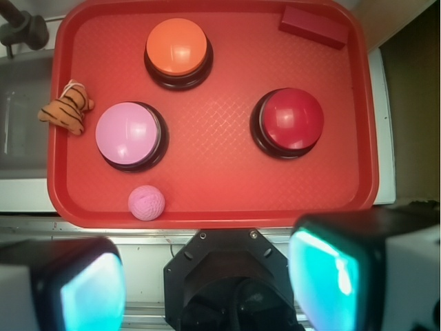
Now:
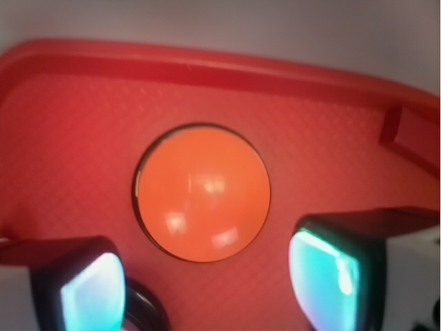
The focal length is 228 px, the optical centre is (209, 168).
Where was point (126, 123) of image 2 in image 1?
[140, 33]
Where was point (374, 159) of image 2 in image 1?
[277, 38]
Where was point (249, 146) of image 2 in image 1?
[196, 24]
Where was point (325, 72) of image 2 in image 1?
out of view
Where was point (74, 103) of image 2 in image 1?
[113, 27]
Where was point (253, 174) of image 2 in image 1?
[198, 35]
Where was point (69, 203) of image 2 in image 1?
[114, 72]
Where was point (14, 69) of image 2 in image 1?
[83, 13]
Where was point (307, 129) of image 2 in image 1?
[234, 25]
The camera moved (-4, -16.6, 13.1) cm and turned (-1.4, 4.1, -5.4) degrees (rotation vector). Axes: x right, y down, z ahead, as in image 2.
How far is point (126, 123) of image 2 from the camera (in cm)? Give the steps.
Same point in image 1: (140, 33)
Lens distortion: too large to triangulate
Estimated depth ≈ 15.1 cm
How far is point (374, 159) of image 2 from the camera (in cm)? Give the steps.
Same point in image 1: (277, 38)
Lens distortion: too large to triangulate
Estimated depth ≈ 16.6 cm
